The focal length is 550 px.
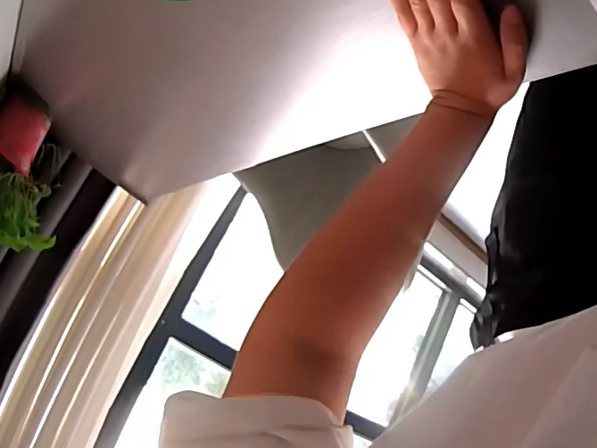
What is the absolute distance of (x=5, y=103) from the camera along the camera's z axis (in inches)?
41.72

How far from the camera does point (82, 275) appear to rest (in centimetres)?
141.2

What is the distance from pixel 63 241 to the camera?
1.348 meters

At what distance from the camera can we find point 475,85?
402 millimetres

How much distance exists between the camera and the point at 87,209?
1.395m

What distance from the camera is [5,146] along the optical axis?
100.4 cm

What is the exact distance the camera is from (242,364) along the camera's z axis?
363mm

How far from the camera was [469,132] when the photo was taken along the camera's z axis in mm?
431
